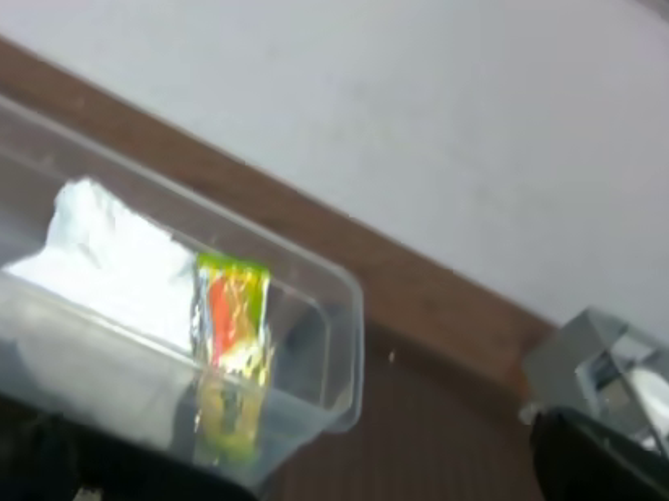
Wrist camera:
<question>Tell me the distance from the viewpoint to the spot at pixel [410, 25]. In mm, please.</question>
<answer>551 mm</answer>
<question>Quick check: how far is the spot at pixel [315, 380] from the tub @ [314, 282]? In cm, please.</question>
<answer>6.9 cm</answer>
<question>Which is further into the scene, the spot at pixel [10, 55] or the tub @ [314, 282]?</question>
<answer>the spot at pixel [10, 55]</answer>
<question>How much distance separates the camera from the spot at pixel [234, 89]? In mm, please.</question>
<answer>591 mm</answer>
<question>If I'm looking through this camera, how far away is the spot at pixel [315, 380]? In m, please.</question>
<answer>0.349 m</answer>
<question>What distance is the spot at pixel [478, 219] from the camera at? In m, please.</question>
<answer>0.679 m</answer>
